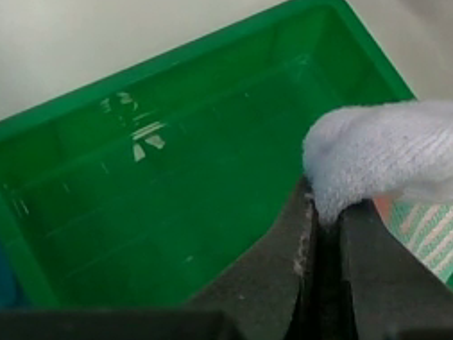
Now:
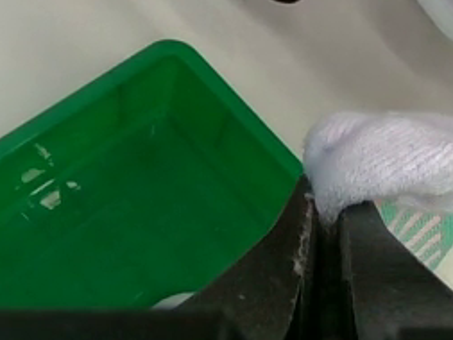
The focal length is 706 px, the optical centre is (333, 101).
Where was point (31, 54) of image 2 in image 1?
out of view
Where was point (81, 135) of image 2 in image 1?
[236, 67]
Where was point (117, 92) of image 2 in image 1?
[274, 33]
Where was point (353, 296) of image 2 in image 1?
on the gripper
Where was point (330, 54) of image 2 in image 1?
out of view
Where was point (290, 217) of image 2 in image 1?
on the gripper
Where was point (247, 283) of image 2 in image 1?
on the gripper
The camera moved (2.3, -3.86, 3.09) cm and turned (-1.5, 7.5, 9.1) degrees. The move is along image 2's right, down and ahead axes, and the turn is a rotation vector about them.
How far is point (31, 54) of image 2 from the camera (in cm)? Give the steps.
In image 1: out of view, so can't triangulate
Depth ~ 45.9 cm
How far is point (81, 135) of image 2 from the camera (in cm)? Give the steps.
In image 1: (236, 67)
Lens distortion: small
With the camera's turn undone = (236, 67) rotated by (1.5, -7.5, -9.1) degrees = (134, 71)
Disparity in y = 71 - 135 = -64 px
Pixels from centre = 71 - 101 = -30 px
Depth = (focal length * move down - pixels from centre * move ahead) / disparity = (706 * (-3.86) - (-30) * 3.09) / (-64) = (-2725.16 - (-92.7)) / (-64) = -2632.46 / (-64) = 41.1 cm
